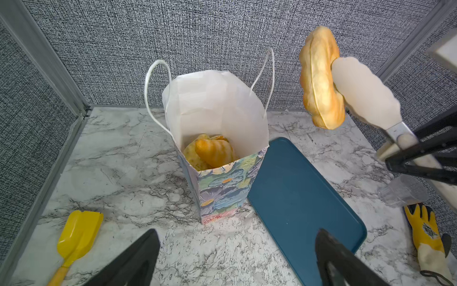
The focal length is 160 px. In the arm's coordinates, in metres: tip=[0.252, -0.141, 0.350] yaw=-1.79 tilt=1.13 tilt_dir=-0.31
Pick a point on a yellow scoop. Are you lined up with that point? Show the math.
Yellow scoop: pixel (83, 223)
Going straight down, the gripper lands at: (206, 268)
Error right in the picture: about -0.281 m
Error up in the picture: about 0.078 m
Picture right, in the arm's axes = (cos(yaw), sin(yaw)) = (cos(-1.79), sin(-1.79)) = (-0.217, -0.976)
Picture up, in the arm's axes = (-sin(yaw), cos(yaw)) = (0.976, -0.217)
Move = error right * picture right + error up * picture up = -0.281 * (-0.217, -0.976) + 0.078 * (0.976, -0.217) = (0.137, 0.257) m
Goal = tip + move = (0.252, -0.141) + (0.137, 0.257) = (0.389, 0.116) m
Length of the move = sqrt(0.137^2 + 0.257^2) = 0.291 m
Lined up (within 0.02 m)? 0.291 >= 0.02, so no
